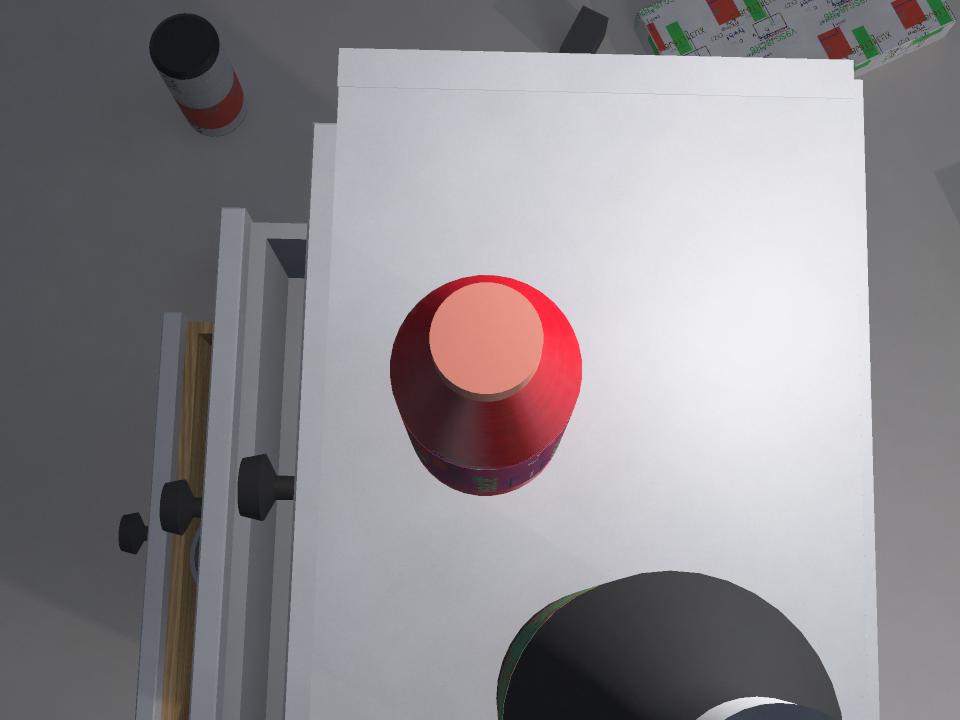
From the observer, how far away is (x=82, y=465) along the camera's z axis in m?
1.127

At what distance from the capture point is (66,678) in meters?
1.096

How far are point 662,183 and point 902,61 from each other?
744 mm

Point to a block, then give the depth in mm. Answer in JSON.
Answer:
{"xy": [585, 33], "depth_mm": 1155}

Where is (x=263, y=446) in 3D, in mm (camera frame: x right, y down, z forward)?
(-107, 43, 694)

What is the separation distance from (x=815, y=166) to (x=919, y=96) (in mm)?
713

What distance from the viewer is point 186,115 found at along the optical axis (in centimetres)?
114.1

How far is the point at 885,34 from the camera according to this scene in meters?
1.155

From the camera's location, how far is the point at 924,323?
3.763 ft

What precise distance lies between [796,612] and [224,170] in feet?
2.585

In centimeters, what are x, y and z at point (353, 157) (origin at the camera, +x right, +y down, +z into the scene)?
(-4.8, -7.7, 53.2)

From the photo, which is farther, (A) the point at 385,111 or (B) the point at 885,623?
(B) the point at 885,623

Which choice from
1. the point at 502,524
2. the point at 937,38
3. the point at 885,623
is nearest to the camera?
the point at 502,524

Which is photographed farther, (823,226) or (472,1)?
(472,1)

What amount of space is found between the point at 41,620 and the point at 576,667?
0.900m

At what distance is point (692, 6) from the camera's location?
3.807 ft

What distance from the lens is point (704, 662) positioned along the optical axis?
271mm

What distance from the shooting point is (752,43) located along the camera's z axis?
115.4 cm
